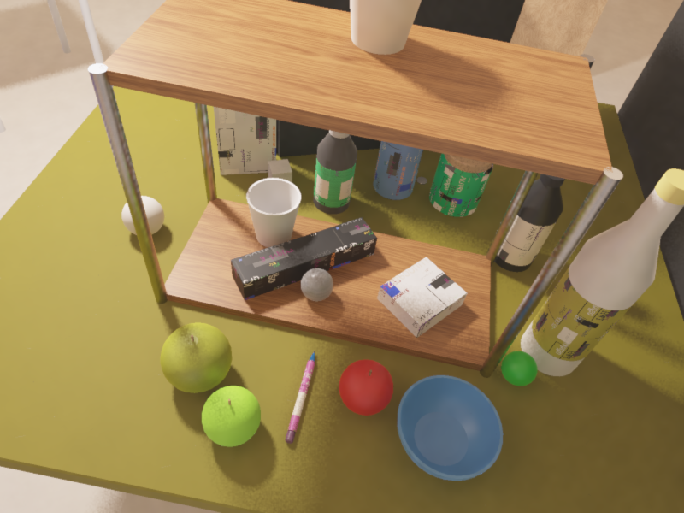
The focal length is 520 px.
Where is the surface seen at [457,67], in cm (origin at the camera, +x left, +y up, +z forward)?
(-11.0, 18.0, 49.9)

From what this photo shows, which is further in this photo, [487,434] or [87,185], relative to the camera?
[87,185]

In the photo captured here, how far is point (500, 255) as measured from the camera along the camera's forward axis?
775 millimetres

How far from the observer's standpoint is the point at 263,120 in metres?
0.793

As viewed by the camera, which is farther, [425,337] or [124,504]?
[124,504]

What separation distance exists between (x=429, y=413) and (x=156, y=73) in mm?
463

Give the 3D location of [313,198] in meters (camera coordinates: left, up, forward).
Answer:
(0.046, 0.093, 0.842)

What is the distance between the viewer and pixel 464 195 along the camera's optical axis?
80.3 cm

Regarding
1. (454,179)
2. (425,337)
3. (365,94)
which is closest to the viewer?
(365,94)

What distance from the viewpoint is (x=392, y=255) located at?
0.761m

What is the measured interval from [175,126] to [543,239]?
0.642 metres

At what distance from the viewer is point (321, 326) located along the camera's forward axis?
670 mm

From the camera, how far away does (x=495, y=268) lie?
2.572ft

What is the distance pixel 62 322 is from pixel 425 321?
45.3 centimetres

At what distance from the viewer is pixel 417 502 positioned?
55.6cm

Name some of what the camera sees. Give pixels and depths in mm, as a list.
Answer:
- bottle [532, 224]: 708 mm
- ball [519, 368]: 631 mm
- box [302, 257]: 693 mm

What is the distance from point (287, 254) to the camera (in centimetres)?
69.5

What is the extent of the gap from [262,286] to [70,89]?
1721 mm
